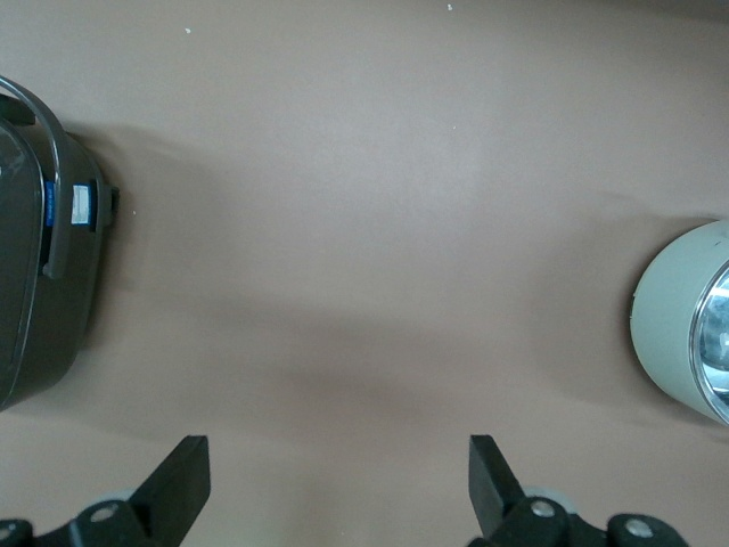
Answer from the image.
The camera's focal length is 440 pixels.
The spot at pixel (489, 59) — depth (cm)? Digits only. 53.6
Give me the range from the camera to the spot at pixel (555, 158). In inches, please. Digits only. 21.8
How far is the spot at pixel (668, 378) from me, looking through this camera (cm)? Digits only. 51.3
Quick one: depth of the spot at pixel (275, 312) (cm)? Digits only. 59.5
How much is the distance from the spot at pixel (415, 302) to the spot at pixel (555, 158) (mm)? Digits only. 254
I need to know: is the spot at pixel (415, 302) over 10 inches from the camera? yes
